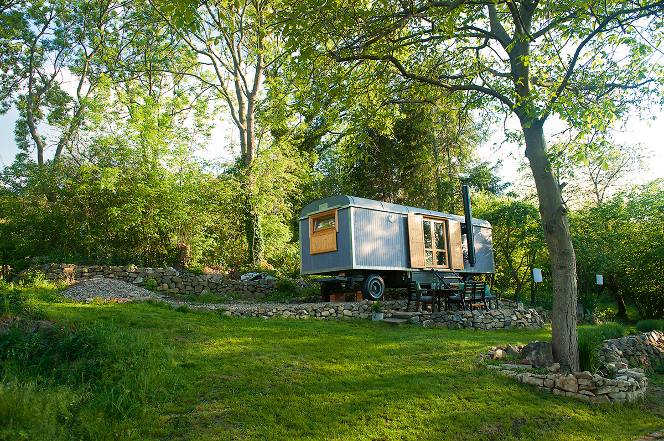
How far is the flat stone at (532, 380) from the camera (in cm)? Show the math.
Endpoints: (521, 377), (543, 382)
True size ≈ 23.7 cm
Apparent size = √((543 - 521)² + (382 - 377)²) = 23 px
Focal length ≈ 380 px
Depth = focal length · true size / apparent size = 380 · 23.7 / 23 = 391.6 cm
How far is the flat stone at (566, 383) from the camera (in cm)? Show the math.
Endpoints: (554, 383), (577, 383)
True size ≈ 23.8 cm
Apparent size = 577 - 554 = 23 px
Depth = focal length · true size / apparent size = 380 · 23.8 / 23 = 393.2 cm
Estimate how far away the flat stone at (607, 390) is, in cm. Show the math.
Endpoints: (593, 391), (619, 389)
True size ≈ 25.9 cm
Apparent size = √((619 - 593)² + (391 - 389)²) = 26 px
Depth = focal length · true size / apparent size = 380 · 25.9 / 26 = 378.5 cm
